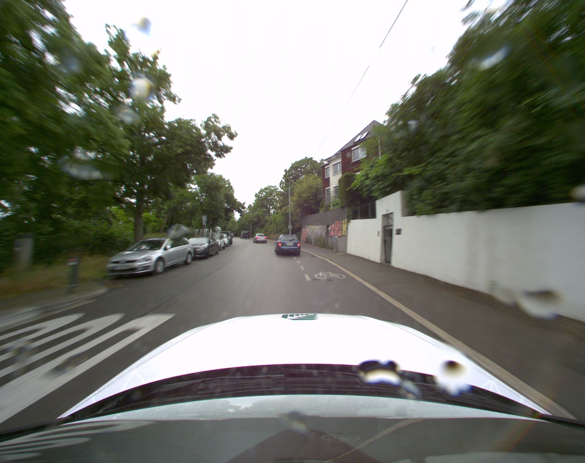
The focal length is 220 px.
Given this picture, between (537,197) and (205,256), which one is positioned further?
(205,256)

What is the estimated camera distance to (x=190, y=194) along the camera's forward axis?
89.9ft

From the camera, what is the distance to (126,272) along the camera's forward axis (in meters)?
7.96

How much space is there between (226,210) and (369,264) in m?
29.0

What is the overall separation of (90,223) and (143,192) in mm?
6024

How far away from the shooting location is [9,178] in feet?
23.1

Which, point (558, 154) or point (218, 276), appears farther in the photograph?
point (218, 276)

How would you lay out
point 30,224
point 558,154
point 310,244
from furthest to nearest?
point 310,244 → point 30,224 → point 558,154

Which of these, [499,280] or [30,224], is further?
[30,224]

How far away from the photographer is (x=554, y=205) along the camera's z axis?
3.85 m

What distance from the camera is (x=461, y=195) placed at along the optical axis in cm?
559

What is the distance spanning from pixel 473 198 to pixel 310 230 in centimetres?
2132

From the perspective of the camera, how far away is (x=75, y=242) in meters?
12.2

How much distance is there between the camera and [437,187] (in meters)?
6.34

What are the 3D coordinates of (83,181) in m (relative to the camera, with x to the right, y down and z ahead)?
(-10.72, -2.42, 11.00)

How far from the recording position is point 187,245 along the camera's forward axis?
37.8ft

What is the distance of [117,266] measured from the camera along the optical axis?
790 centimetres

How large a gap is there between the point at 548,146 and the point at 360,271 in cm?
569

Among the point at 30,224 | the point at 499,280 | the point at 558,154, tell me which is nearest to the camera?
the point at 558,154

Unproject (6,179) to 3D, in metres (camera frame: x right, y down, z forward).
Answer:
(-9.40, -1.62, 7.11)

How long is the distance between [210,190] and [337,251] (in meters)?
19.9

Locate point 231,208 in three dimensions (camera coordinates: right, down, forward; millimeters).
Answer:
(-9954, -3329, 33528)

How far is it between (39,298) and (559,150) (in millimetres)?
11080
